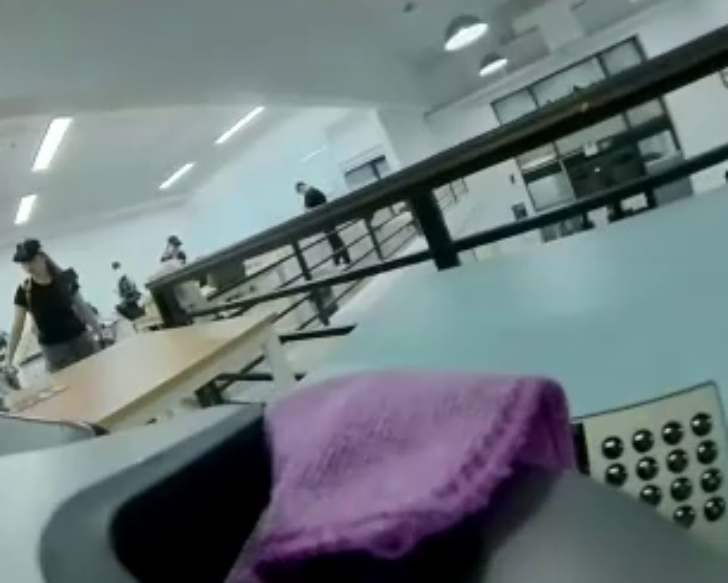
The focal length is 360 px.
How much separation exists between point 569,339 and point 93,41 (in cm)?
253.0

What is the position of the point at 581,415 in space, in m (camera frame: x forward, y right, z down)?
(0.309, 0.193, 0.111)

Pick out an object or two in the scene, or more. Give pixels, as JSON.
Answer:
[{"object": "cloth", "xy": [400, 472]}]

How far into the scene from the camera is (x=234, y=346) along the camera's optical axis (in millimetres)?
1022

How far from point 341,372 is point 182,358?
65.3 centimetres

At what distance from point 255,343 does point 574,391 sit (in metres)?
0.935

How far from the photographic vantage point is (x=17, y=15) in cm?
98.0

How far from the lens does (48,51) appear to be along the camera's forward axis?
1.173 m

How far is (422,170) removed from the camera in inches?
34.43

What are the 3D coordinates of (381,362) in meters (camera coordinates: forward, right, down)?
(0.562, 0.028, 0.109)

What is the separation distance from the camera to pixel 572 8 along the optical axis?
412.7 centimetres

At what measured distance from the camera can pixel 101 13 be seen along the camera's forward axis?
4.564ft

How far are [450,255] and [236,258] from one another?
0.817 metres

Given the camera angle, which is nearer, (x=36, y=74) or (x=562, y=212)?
(x=562, y=212)

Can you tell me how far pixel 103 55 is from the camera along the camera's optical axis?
1.453 metres

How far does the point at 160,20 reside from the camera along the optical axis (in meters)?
1.741
